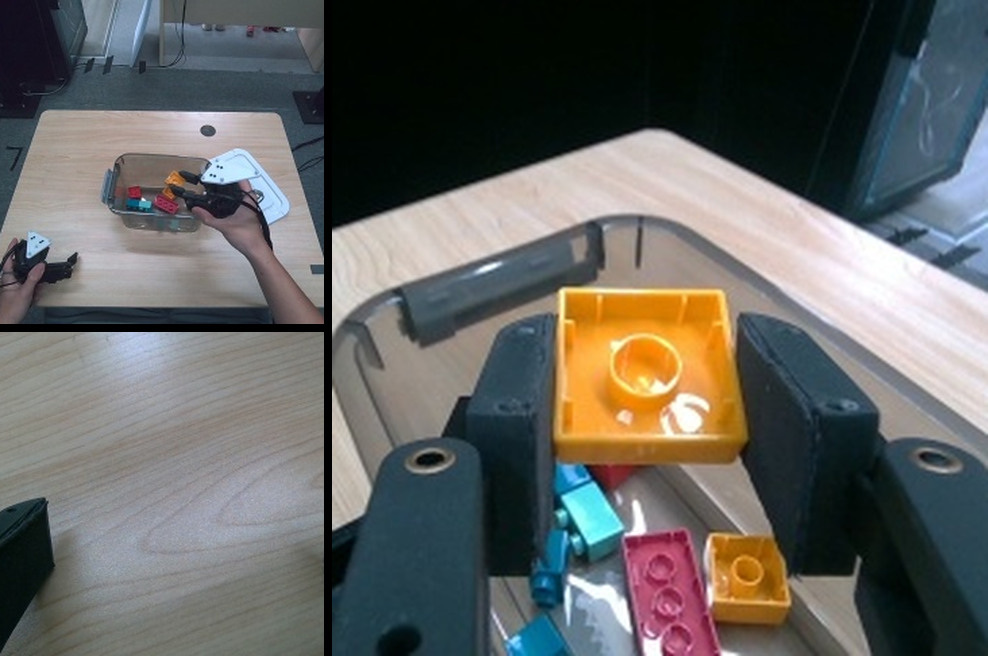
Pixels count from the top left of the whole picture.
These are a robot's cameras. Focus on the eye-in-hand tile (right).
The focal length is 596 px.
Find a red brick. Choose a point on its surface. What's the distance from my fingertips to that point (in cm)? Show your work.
Where the fingertips would meet: at (644, 362), depth ≈ 11.2 cm
Red brick: at (669, 591), depth ≈ 26.0 cm
Ahead = object depth - fingertip depth = 26.0 - 11.2 = 14.8 cm
Right of the fingertips ≈ 2.3 cm
Down from the fingertips ≈ 11.0 cm
Total distance = √(ahead² + right² + down²) = √(14.8² + 2.3² + 11.0²) = 18.6 cm
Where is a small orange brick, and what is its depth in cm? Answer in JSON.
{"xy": [745, 575], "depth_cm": 26.2}
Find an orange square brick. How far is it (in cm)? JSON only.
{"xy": [644, 372], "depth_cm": 11.1}
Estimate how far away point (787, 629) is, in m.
0.262
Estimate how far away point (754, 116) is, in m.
1.425
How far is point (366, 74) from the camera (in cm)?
101.5
